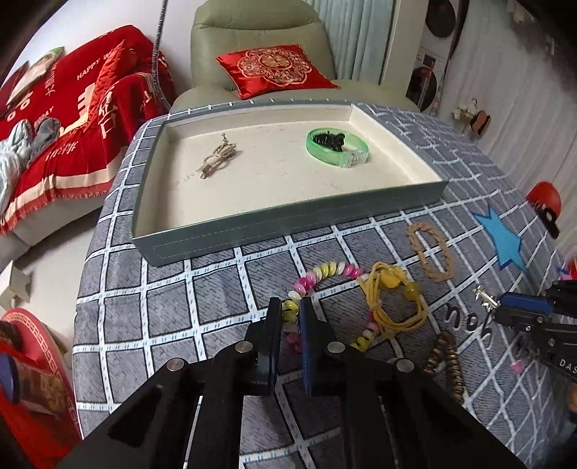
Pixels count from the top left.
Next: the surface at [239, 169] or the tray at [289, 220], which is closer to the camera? the tray at [289, 220]
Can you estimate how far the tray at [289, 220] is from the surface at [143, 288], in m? roughly 0.119 m
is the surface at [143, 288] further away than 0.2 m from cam no
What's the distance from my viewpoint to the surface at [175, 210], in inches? roughly 6.9 in
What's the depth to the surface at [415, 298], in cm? roughly 14.0 cm
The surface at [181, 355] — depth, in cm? roughly 11.3 cm
